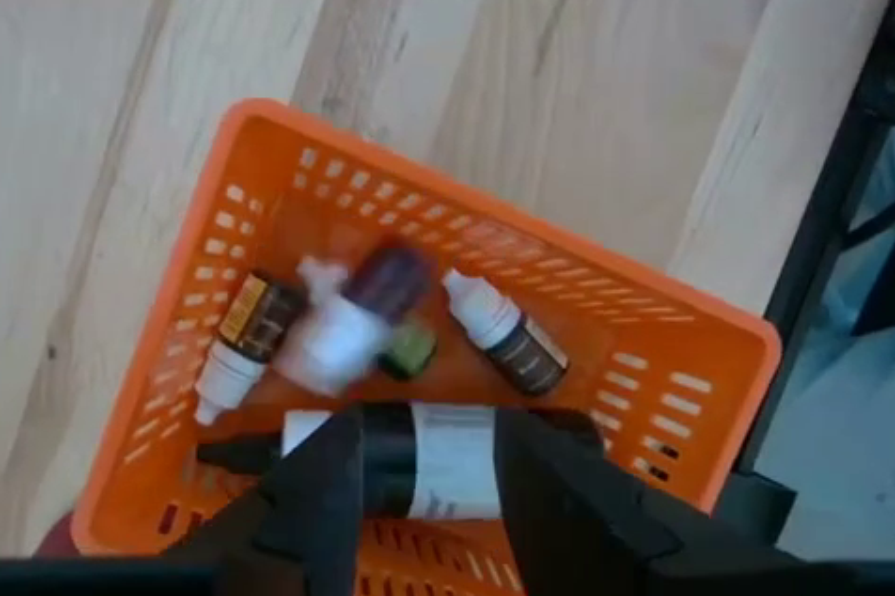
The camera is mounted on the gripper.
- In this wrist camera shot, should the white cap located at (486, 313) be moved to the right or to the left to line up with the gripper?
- left
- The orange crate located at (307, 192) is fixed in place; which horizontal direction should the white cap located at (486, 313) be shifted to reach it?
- left
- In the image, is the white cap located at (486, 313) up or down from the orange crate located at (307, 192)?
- down
